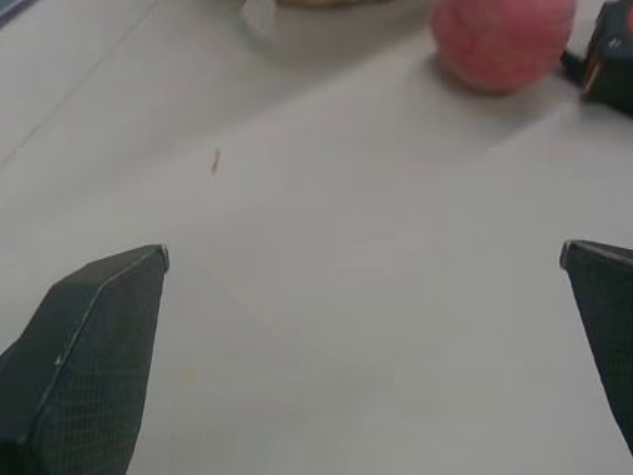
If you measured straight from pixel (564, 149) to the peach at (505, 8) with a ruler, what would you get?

6.7 cm

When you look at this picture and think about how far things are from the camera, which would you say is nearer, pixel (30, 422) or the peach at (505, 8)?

Pixel (30, 422)

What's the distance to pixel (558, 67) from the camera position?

28.3 cm

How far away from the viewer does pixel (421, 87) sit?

28.4 cm

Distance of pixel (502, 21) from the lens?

24.1 cm

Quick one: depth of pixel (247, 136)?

27.5 cm

